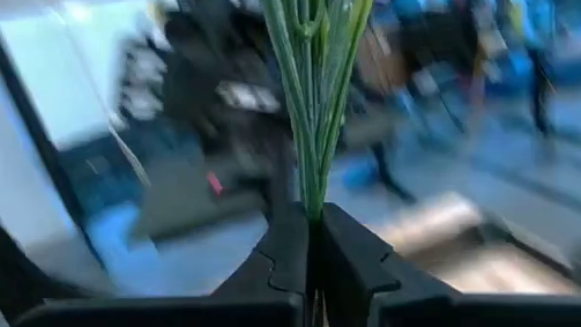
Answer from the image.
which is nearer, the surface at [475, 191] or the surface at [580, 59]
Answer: the surface at [475, 191]
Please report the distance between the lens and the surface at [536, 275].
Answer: ~0.58 m
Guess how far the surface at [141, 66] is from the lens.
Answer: ~0.25 m
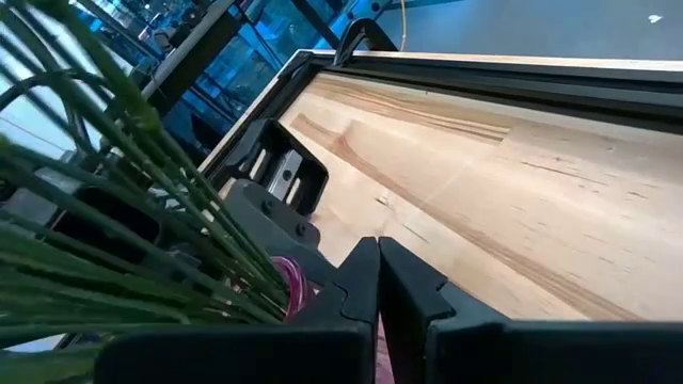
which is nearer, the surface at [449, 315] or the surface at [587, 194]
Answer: the surface at [449, 315]
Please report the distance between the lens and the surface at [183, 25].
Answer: ~0.90 m
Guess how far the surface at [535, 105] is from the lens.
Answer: ~0.22 m
